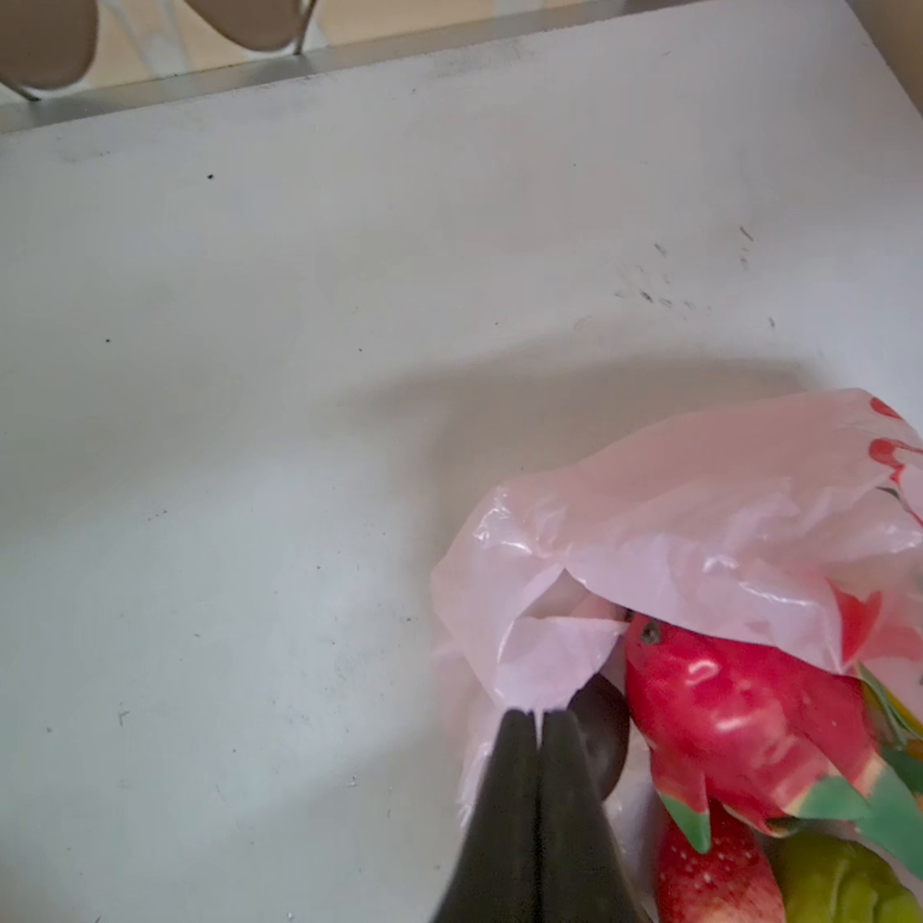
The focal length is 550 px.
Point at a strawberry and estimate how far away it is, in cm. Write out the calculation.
Position in the image: (720, 887)
Edge pixels: (657, 863), (768, 863)
Span in the image = 768 - 657 = 111 px
Actual span ≈ 4.9 cm
Distance = focal length * actual span / span in the image = 550 * 4.9 / 111 = 24.3 cm
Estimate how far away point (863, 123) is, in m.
0.45
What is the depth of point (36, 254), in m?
0.30
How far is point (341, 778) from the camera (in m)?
0.26
